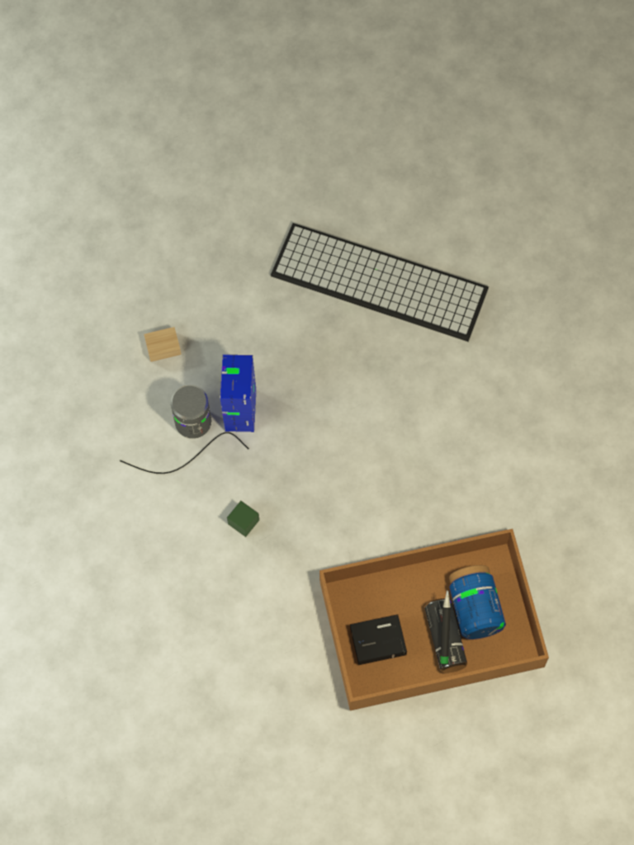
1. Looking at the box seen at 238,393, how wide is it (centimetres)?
7
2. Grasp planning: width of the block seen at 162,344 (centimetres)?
6
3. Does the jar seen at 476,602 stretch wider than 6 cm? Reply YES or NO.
YES
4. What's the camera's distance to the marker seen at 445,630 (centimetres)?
328
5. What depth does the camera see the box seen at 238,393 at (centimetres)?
338
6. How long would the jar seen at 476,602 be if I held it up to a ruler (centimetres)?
14
